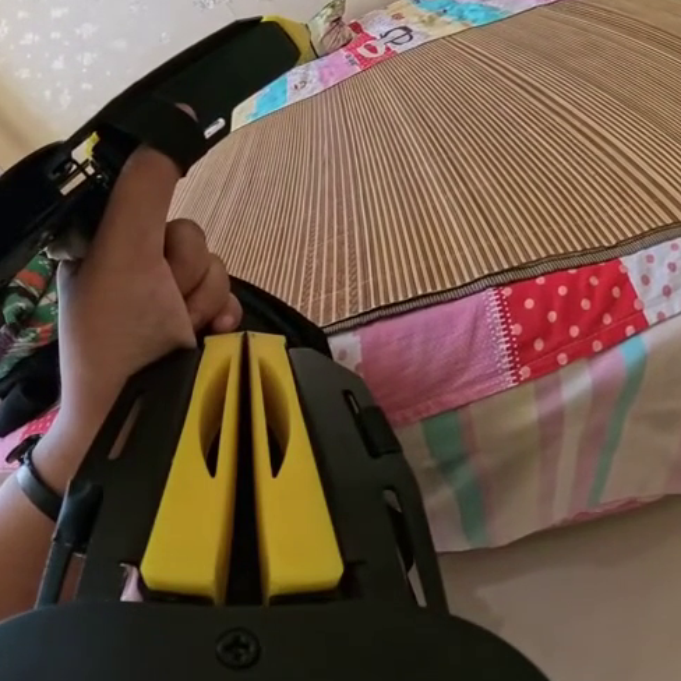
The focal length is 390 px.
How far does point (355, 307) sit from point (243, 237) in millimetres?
265

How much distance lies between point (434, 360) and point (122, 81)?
6.485 ft

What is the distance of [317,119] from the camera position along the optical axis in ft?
2.502

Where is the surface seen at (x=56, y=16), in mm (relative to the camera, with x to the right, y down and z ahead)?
(-1183, -1544, 1111)

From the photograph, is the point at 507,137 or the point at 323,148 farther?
the point at 323,148

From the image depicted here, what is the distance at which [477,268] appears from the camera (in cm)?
33.0

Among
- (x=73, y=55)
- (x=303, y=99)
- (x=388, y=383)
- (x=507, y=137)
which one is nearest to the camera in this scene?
(x=388, y=383)

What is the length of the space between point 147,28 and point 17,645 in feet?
6.627

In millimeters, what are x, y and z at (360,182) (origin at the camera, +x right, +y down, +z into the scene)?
(33, -210, 510)

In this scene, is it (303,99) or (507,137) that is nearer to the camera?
(507,137)

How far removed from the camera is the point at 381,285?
36.3cm

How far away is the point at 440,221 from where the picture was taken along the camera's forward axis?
394 mm

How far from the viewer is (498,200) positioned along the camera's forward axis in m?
0.374

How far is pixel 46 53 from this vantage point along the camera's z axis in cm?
123.4

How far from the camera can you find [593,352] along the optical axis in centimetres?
26.9

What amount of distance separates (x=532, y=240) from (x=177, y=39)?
1782mm

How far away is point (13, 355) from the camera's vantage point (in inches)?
16.97

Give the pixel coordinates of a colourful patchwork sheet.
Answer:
[599,390]
